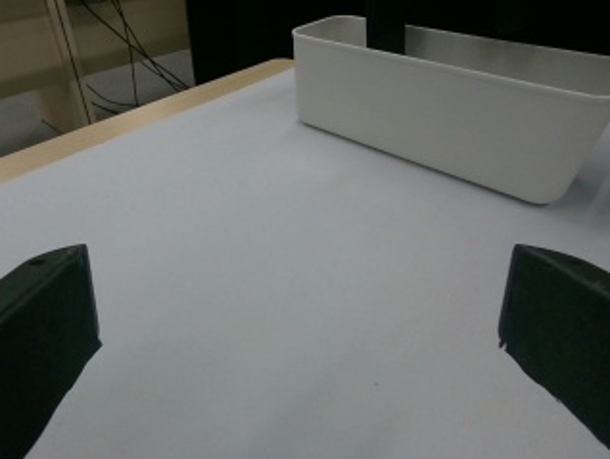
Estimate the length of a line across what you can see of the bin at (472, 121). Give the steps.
True size ≈ 25.8 cm
Edges: (295, 58), (598, 136)
Size in the image = √((598 − 295)² + (136 − 58)²) = 313 px
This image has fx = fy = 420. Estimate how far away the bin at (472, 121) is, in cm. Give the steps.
Depth = focal length × true size ÷ size in the image = 420 × 25.8 ÷ 313 = 34.6 cm
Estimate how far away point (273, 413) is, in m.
0.21
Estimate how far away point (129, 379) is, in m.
0.22
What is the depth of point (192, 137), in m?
0.45
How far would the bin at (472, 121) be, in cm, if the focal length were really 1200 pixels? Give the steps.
Depth = focal length × true size ÷ size in the image = 1200 × 25.8 ÷ 313 = 98.9 cm
